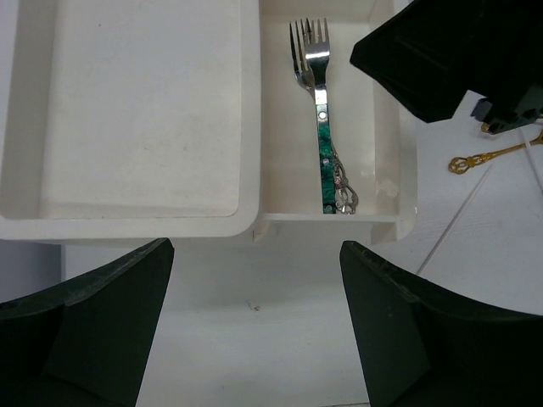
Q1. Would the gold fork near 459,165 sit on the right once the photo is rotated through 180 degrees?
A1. no

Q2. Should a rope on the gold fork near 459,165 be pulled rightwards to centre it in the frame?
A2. no

